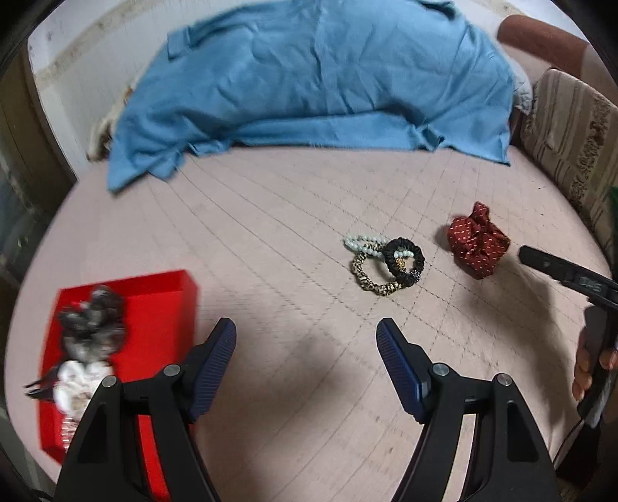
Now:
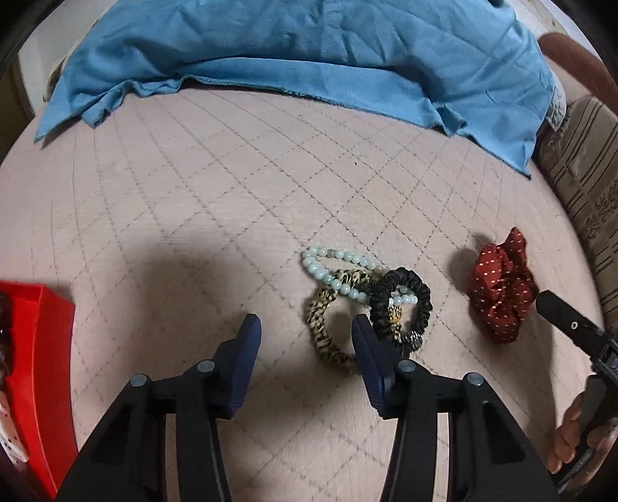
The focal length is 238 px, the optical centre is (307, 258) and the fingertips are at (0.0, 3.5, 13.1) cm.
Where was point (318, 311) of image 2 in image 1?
[357, 263]
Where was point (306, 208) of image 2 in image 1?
[341, 217]
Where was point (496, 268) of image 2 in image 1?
[465, 229]
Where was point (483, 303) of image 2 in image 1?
[462, 253]
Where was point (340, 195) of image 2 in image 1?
[360, 207]
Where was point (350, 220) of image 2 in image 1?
[367, 220]
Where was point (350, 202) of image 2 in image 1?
[366, 210]
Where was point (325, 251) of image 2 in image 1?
[356, 237]
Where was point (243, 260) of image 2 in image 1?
[312, 247]
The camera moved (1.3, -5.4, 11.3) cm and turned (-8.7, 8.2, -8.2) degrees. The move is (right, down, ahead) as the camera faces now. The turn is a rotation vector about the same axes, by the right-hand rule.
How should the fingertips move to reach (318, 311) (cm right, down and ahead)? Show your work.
In image 1: (357, 263)
Lens distortion: small
With the camera's turn undone = (357, 263) rotated by (8.7, -8.2, 8.2) degrees = (324, 232)
Parallax in y = 232 − 311 = -79 px
Pixels from centre = 232 − 258 = -26 px
Depth = (focal length × move down − pixels from centre × move ahead) ÷ parallax = (238 × (-5.4) − (-26) × 11.3) ÷ (-79) = (-1285.2 − (-293.8)) ÷ (-79) = -991.4 ÷ (-79) = 12.5 cm
Right of the camera = (x − centre x) × depth ÷ focal length = (318 − 307) × 12.5 ÷ 238 = 0.6 cm
Down from the camera = (y − centre y) × depth ÷ focal length = (311 − 258) × 12.5 ÷ 238 = 2.8 cm
Offset = (right, down, depth) − fingertips = (0.6, 2.8, 12.5) − (0.0, 3.5, 13.1) = (0.6, -0.7, -0.6) cm
Between the fingers? yes
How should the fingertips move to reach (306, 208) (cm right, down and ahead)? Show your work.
In image 1: (341, 217)
Lens distortion: small
With the camera's turn undone = (341, 217) rotated by (8.7, -8.2, 8.2) degrees = (316, 182)
Parallax in y = 182 − 208 = -26 px
Pixels from centre = 182 − 258 = -76 px
Depth = (focal length × move down − pixels from centre × move ahead) ÷ parallax = (238 × (-5.4) − (-76) × 11.3) ÷ (-26) = (-1285.2 − (-858.8)) ÷ (-26) = -426.4 ÷ (-26) = 16.4 cm
Right of the camera = (x − centre x) × depth ÷ focal length = (306 − 307) × 16.4 ÷ 238 = -0.1 cm
Down from the camera = (y − centre y) × depth ÷ focal length = (208 − 258) × 16.4 ÷ 238 = -3.4 cm
Offset = (right, down, depth) − fingertips = (-0.1, -3.4, 16.4) − (0.0, 3.5, 13.1) = (-0.1, -6.9, 3.3) cm
Between the fingers? no
